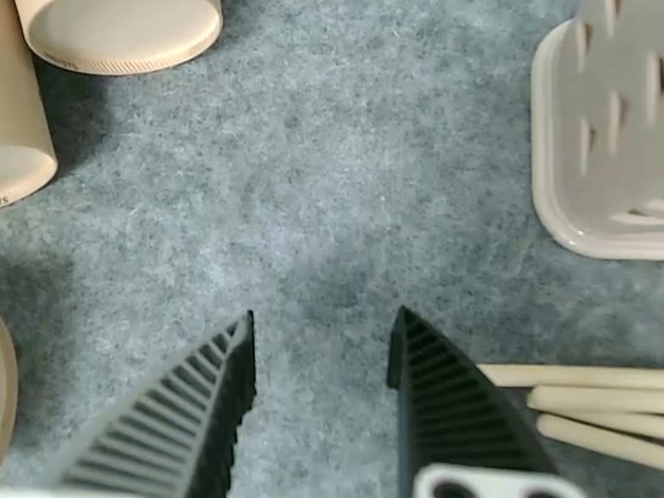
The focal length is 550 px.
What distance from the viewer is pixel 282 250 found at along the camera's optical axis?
15.7 centimetres

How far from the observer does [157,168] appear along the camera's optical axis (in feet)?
0.525

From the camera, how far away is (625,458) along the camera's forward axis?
0.142 m

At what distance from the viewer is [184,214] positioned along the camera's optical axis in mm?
159

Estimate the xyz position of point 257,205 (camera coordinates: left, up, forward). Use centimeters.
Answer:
(2.1, 1.3, 15.8)

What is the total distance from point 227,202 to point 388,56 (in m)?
0.062

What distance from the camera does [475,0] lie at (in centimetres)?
15.8

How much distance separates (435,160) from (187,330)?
0.085 metres

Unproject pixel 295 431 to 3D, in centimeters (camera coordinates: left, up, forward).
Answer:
(1.0, -5.1, 15.5)

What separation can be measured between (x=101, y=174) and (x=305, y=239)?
0.064m

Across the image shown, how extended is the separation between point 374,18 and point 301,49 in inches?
0.89

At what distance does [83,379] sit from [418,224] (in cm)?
10.7

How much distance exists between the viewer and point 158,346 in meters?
0.158

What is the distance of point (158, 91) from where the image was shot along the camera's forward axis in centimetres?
16.2

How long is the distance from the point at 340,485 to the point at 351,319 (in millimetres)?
45

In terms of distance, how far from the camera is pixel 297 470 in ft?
0.511

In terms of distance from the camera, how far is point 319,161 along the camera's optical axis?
15.8cm

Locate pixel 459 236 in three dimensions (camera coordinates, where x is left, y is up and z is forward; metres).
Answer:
(-0.036, 0.003, 0.157)
